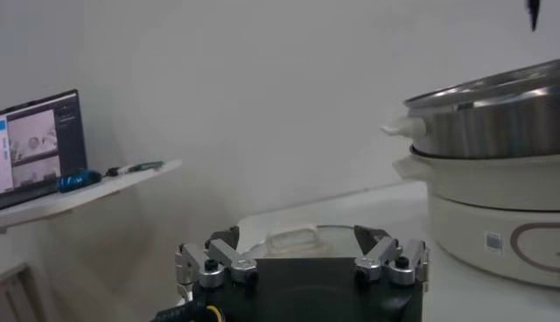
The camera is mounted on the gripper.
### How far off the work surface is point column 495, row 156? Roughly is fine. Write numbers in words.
Fifteen centimetres.

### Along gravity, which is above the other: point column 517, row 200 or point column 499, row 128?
Point column 499, row 128.

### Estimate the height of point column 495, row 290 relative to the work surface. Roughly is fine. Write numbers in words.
Zero centimetres.

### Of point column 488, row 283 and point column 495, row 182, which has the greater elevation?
Point column 495, row 182.

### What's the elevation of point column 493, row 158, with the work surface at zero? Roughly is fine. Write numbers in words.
Fifteen centimetres.

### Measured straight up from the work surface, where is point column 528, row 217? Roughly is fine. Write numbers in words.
Nine centimetres.

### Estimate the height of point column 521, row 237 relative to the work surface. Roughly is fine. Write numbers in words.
Six centimetres.

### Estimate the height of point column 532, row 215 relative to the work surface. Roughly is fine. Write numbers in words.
Nine centimetres.

